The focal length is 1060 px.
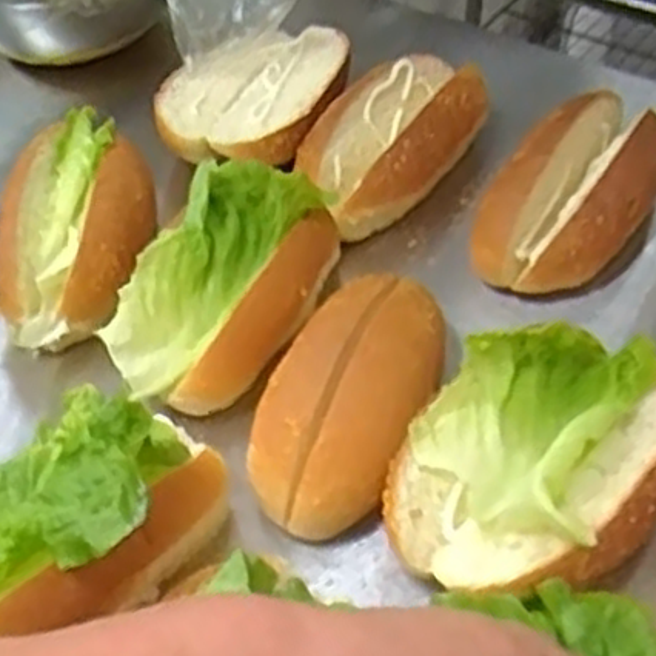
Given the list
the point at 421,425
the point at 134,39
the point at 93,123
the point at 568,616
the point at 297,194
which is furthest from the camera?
the point at 134,39

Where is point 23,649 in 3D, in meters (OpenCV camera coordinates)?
(-0.088, 0.094, 0.302)

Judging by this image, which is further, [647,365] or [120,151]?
[120,151]

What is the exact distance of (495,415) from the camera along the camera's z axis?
50.1 cm

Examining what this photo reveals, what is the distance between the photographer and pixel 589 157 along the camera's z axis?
0.660 metres

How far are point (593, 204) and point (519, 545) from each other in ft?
0.706

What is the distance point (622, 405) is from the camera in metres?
0.500

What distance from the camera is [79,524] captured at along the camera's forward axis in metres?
0.426

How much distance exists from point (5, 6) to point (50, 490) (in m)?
0.382

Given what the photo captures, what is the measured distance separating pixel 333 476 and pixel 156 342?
130mm

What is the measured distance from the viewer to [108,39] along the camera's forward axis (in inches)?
29.94

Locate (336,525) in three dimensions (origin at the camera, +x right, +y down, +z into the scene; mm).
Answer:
(3, 91, 495)

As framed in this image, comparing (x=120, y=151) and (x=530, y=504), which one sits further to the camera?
(x=120, y=151)

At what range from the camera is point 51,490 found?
1.500ft

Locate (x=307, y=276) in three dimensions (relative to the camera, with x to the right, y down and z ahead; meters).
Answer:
(-0.012, -0.028, 0.577)

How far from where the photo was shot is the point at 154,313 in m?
0.561

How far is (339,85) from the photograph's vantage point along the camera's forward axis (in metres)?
0.688

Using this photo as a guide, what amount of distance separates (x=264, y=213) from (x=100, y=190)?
9.5cm

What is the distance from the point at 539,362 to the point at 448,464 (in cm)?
7.7

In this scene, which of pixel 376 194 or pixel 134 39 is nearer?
pixel 376 194

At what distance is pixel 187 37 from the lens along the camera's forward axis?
0.700 metres

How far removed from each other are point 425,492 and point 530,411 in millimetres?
66

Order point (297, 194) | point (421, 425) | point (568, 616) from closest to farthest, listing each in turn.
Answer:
point (568, 616) → point (421, 425) → point (297, 194)
